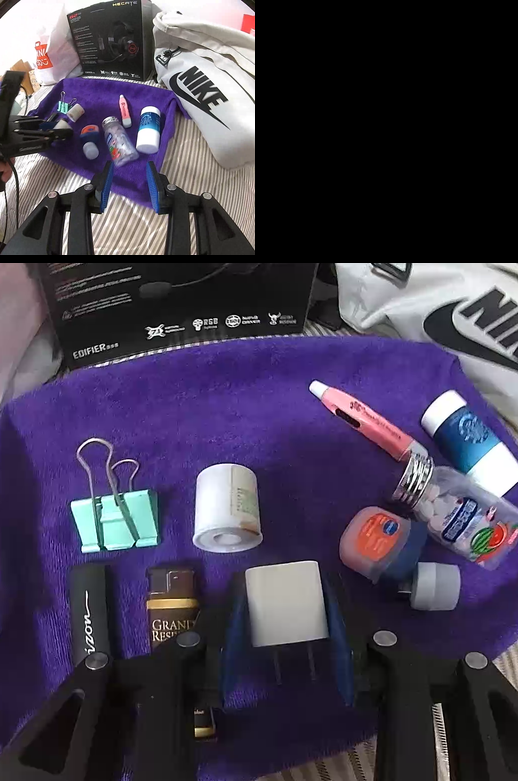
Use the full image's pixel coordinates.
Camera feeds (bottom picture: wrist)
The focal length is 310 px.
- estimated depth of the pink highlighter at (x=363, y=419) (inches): 7
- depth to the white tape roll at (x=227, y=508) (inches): 5
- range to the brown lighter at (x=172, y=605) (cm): 12
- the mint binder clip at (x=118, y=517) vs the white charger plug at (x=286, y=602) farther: mint binder clip
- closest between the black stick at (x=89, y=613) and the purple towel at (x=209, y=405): black stick
